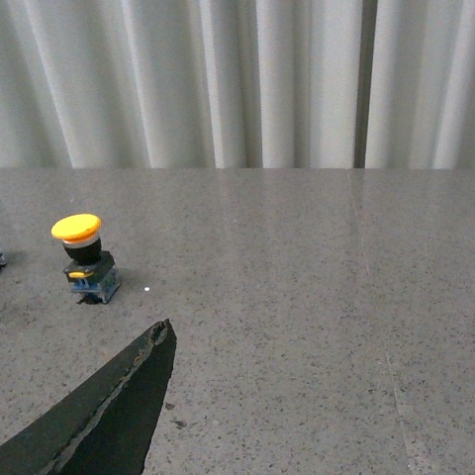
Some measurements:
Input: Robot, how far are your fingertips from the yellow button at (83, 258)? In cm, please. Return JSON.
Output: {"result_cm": 30}
